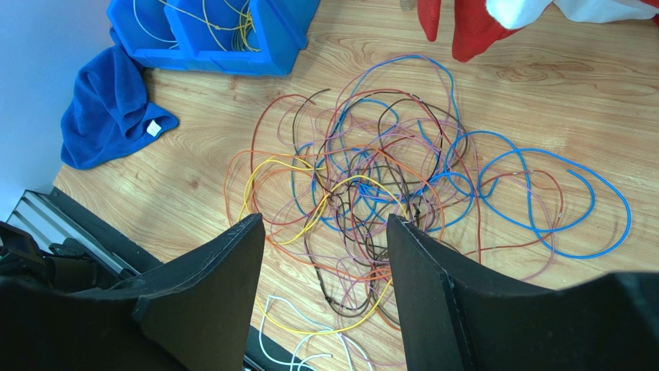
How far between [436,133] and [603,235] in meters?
0.17

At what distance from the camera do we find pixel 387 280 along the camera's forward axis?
0.33 metres

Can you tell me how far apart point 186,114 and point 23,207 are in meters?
0.41

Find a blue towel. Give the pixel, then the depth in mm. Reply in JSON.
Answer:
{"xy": [108, 108], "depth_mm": 575}

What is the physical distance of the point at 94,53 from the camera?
0.67 metres

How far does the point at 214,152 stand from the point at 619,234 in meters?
0.47

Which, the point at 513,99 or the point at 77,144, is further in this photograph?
the point at 77,144

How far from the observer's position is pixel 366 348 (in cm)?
32.1

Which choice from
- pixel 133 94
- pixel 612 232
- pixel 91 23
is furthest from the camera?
pixel 91 23

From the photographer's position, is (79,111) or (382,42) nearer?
(382,42)

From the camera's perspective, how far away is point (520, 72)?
1.126 feet

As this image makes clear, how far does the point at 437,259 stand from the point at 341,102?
13.89 inches

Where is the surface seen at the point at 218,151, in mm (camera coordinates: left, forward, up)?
(156, 481, 48)

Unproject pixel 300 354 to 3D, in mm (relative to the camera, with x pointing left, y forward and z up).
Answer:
(26, 345, -178)

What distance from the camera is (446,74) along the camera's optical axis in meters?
0.38

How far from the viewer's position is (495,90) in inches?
13.71

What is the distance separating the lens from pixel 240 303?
10.9cm

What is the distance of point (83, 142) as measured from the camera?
594 millimetres
